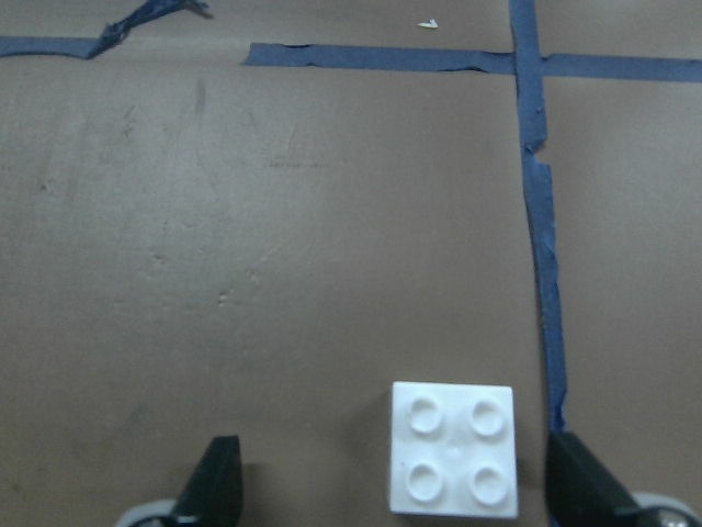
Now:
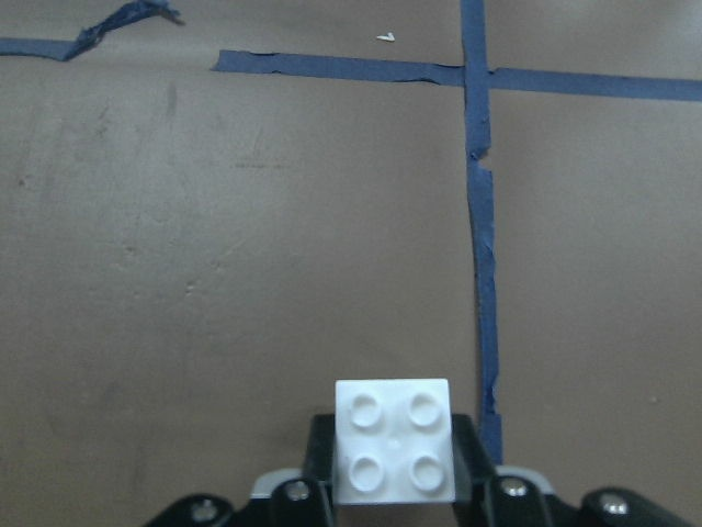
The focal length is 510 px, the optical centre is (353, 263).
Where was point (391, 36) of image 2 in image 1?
[433, 23]
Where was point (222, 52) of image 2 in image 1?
[253, 45]
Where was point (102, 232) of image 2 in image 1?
[128, 238]
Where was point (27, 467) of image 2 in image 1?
[48, 496]
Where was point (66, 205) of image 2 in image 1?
[90, 211]
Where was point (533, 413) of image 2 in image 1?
[609, 436]
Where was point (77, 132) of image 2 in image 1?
[101, 133]
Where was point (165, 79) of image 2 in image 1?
[193, 75]
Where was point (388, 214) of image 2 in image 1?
[437, 215]
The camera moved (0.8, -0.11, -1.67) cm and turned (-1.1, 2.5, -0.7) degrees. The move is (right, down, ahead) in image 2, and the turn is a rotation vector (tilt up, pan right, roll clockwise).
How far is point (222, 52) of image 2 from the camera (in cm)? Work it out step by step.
Match in image 1: (253, 45)
Lens distortion: small
Without the rotation = (253, 45) rotated by (1.1, -2.5, 0.7) degrees = (232, 30)
Parallax in y = 30 - 52 = -22 px
Pixels from centre = 30 - 263 = -233 px
Depth = (focal length * move down - pixels from centre * move ahead) / parallax = (510 * (-0.11) - (-233) * (-1.67)) / (-22) = (-56.1 - 389.11) / (-22) = -445.21 / (-22) = 20.2 cm
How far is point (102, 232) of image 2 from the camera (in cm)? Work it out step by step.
Match in image 1: (128, 238)
Lens distortion: small
Without the rotation = (128, 238) rotated by (1.1, -2.5, 0.7) degrees = (101, 225)
Parallax in y = 225 - 232 = -7 px, too small to triangulate
Depth ~ 18.2 cm
